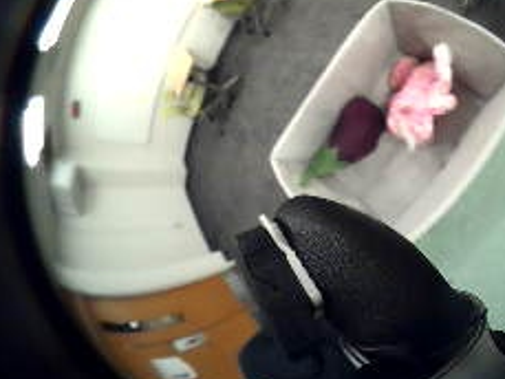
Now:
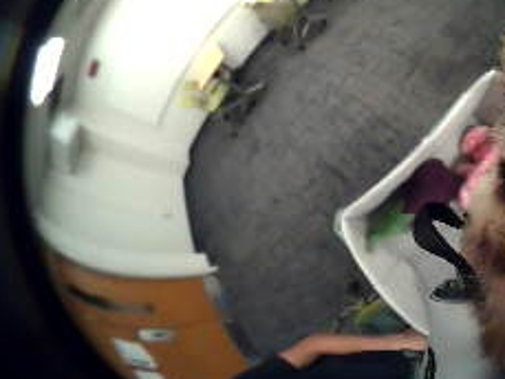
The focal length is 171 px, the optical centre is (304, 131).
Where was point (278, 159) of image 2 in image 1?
[267, 146]
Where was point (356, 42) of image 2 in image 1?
[319, 16]
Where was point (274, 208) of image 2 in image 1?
[274, 193]
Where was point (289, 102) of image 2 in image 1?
[266, 88]
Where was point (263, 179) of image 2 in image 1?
[257, 169]
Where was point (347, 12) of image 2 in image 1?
out of view
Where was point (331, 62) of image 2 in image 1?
[299, 40]
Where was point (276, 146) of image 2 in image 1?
[262, 134]
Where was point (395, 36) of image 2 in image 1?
[356, 1]
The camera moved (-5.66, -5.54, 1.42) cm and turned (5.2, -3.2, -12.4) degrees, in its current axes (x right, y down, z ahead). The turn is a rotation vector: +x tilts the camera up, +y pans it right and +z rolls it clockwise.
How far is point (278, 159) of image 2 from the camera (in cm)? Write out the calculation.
Same point in image 1: (267, 146)
Lens distortion: small
With the camera's turn undone = (267, 146) rotated by (-5.2, 3.2, 12.4) degrees = (272, 154)
Parallax in x = 272 - 278 = -6 px, too small to triangulate
Depth ≈ 166.8 cm
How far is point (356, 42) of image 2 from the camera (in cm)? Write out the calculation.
Same point in image 1: (319, 16)
Lens distortion: too large to triangulate
Depth ≈ 159.2 cm
